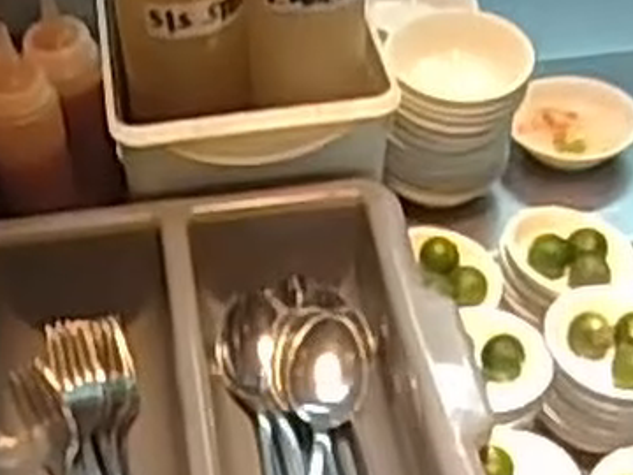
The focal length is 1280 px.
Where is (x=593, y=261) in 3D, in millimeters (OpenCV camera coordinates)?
(154, 14, 748)

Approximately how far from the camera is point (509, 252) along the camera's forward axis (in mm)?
751

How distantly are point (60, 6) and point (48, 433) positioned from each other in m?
0.246

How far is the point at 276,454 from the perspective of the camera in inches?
27.49

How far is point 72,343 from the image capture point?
74.0 centimetres

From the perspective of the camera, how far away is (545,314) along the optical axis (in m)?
0.706

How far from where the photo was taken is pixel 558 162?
860mm

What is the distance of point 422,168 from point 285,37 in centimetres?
12.6

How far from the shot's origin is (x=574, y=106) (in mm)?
873

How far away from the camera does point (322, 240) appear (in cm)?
78.1

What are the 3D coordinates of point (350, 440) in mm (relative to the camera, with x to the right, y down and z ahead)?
(18, 112, 709)

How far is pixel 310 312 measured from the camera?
29.02 inches

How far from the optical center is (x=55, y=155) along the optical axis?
71.9 centimetres

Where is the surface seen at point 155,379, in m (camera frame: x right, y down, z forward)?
(-0.095, 0.083, 0.744)
